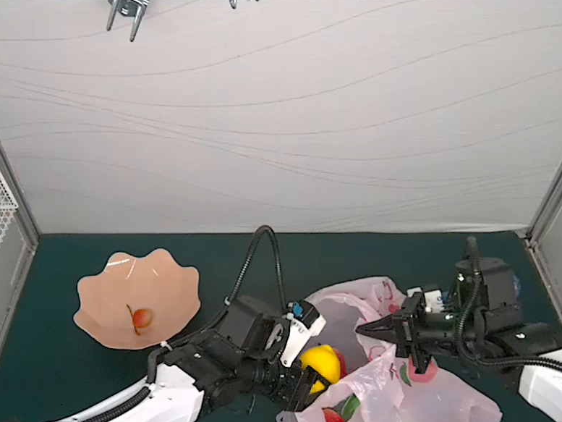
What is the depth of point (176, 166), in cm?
112.8
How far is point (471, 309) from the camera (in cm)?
65.5
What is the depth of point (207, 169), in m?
1.134
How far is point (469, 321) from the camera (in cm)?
65.6
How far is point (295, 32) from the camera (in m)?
0.919
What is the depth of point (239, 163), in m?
1.125
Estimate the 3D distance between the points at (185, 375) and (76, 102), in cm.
66.5
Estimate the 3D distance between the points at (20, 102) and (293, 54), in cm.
52.3
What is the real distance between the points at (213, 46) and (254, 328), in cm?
55.5
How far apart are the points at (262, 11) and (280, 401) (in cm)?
64.3
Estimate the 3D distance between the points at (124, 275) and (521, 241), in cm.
92.2
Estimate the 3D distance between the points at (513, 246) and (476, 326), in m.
0.709
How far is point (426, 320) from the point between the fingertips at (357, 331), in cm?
11.3
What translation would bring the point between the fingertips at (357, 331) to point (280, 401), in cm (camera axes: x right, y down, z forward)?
-11.8, 9.3, -5.4
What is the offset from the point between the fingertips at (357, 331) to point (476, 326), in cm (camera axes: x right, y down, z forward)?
12.0, -2.1, -14.8
